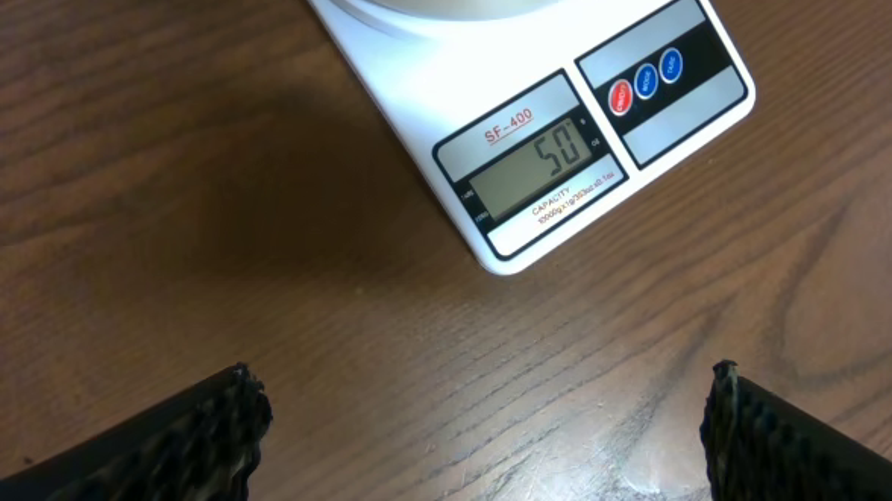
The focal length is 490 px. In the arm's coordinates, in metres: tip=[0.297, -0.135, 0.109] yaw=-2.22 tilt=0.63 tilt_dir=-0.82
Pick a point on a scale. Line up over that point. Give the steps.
Scale: at (551, 103)
Going straight down, the gripper lands at: (453, 352)
Gap right in the image ≈ 0.038 m
Gap up in the image ≈ 0.103 m
Image right, in the arm's axes = (cos(yaw), sin(yaw)) = (cos(-2.22), sin(-2.22)) = (-0.605, -0.797)
Image up, in the arm's axes = (-sin(yaw), cos(yaw)) = (0.797, -0.605)
Move = gap right × image right + gap up × image up = 0.038 × (-0.605, -0.797) + 0.103 × (0.797, -0.605) = (0.059, -0.093) m
New position = tip + move = (0.297, -0.135) + (0.059, -0.093) = (0.356, -0.228) m
Distance to move = √(0.059² + (-0.093)²) = 0.110 m
Lined up to begin with (within 0.02 m)? 0.110 ≥ 0.02, so no
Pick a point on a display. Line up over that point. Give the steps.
Display: at (554, 154)
Going straight down, the gripper lands at: (453, 352)
Gap right in the image ≈ 0.041 m
Gap up in the image ≈ 0.082 m
Image right, in the arm's axes = (cos(yaw), sin(yaw)) = (cos(-2.22), sin(-2.22)) = (-0.605, -0.797)
Image up, in the arm's axes = (-sin(yaw), cos(yaw)) = (0.797, -0.605)
Move = gap right × image right + gap up × image up = 0.041 × (-0.605, -0.797) + 0.082 × (0.797, -0.605) = (0.041, -0.082) m
New position = tip + move = (0.297, -0.135) + (0.041, -0.082) = (0.338, -0.217) m
Distance to move = √(0.041² + (-0.082)²) = 0.092 m
Lined up to begin with (within 0.02 m)? 0.092 ≥ 0.02, so no
